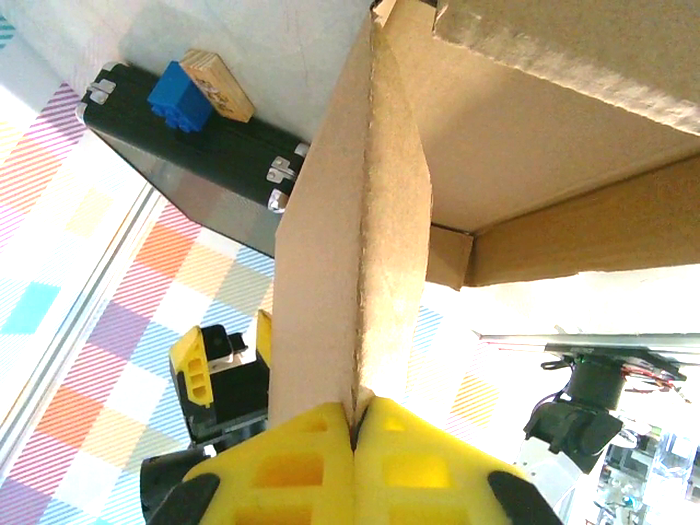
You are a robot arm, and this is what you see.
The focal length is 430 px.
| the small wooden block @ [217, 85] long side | 63 millimeters. |
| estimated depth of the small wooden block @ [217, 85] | 311 millimeters. |
